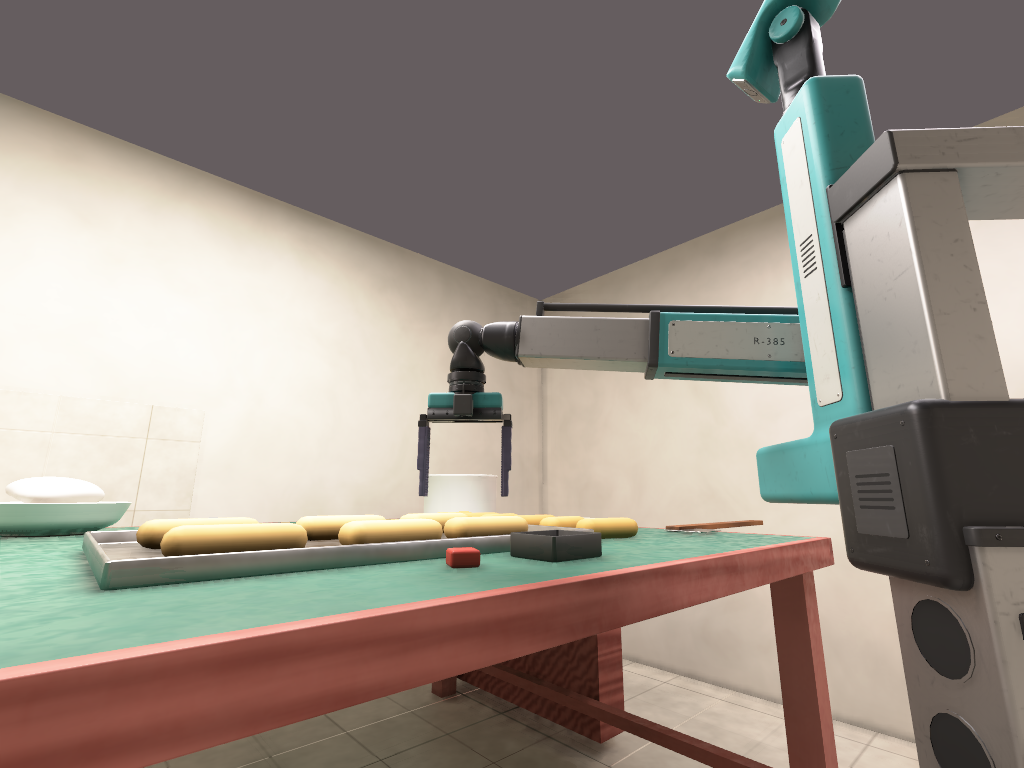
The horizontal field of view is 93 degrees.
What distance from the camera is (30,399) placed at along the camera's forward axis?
187.7cm

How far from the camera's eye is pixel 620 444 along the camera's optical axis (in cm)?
322.3

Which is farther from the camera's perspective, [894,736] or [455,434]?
[455,434]

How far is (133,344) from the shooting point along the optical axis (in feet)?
6.981

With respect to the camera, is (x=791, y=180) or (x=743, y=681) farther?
(x=743, y=681)

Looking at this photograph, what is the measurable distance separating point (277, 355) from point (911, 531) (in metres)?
2.635

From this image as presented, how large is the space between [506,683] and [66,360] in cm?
233.3

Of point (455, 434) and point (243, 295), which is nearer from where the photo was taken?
point (243, 295)

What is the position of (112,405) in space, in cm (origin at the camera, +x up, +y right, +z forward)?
(-9.0, -167.9, 204.1)

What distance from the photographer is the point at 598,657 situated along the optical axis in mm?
1911

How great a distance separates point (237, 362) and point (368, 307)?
0.809m

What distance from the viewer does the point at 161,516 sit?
2.091 meters

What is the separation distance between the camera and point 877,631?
2.099 metres

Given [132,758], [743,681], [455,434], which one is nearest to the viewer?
[132,758]

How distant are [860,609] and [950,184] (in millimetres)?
2323

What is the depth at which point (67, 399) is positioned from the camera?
1.949 m

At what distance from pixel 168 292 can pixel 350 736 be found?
210.5 centimetres

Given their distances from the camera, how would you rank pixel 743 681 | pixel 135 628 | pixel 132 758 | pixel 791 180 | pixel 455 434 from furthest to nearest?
pixel 455 434 > pixel 743 681 > pixel 791 180 > pixel 135 628 > pixel 132 758

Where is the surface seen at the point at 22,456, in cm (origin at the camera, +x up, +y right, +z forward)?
(-27.4, -185.2, 183.7)

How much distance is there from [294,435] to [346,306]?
2.637 ft

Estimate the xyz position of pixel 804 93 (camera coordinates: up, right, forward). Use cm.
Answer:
(40.2, 40.4, 67.1)

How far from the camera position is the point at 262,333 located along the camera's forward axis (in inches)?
98.38

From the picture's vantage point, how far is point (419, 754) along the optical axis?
1859 mm
